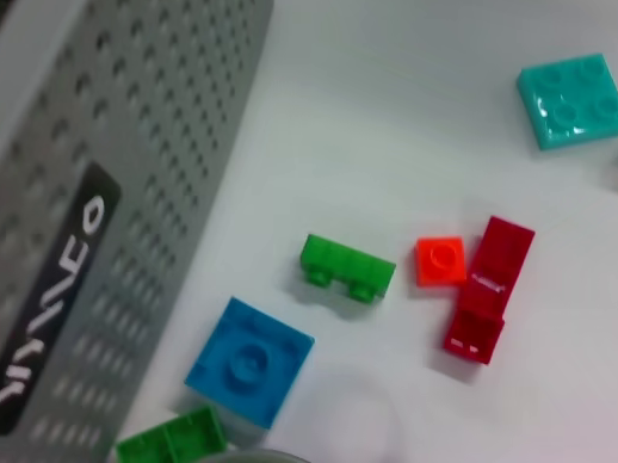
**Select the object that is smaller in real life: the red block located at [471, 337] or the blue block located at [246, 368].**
the red block

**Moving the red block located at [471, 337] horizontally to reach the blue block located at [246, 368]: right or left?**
left

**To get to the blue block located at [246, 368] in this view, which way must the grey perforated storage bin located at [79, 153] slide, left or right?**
right

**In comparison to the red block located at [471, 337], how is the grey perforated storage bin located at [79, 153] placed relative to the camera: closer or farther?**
closer

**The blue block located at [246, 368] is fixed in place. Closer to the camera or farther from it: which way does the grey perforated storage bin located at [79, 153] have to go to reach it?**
farther

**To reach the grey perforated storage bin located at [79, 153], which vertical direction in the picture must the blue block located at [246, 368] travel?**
up

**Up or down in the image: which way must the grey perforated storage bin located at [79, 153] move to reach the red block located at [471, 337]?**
down

